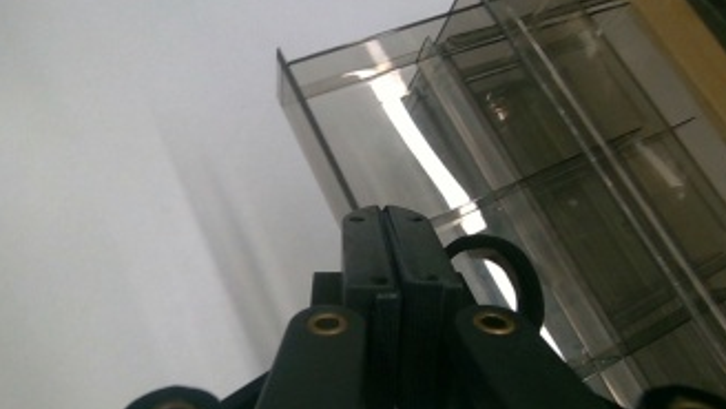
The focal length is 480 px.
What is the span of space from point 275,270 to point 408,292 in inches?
6.72

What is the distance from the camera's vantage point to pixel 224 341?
219 millimetres

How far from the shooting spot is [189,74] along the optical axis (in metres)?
0.27

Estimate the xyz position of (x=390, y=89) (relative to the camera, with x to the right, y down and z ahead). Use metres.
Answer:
(0.016, -0.070, 0.296)

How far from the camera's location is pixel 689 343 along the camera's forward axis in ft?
0.56

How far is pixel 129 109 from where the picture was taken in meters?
0.25

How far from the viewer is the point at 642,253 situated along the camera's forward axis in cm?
17.3

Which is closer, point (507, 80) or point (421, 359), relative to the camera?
point (421, 359)

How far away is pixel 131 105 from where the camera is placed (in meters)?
0.25

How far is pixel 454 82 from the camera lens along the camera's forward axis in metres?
0.23

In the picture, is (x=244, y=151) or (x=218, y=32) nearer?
(x=244, y=151)

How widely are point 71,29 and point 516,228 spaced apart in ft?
0.85

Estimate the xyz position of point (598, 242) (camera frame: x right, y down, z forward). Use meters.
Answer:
(0.089, 0.014, 0.186)

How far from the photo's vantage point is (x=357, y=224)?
10.3cm

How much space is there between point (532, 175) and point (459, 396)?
0.15 metres

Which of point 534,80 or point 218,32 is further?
point 218,32

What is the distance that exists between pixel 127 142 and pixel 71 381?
118 millimetres
